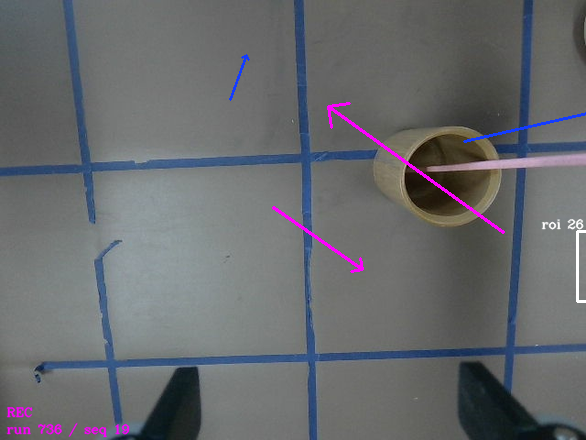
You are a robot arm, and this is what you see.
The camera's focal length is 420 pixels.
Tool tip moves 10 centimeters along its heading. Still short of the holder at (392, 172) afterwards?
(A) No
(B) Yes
B
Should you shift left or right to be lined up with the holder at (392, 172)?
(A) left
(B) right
B
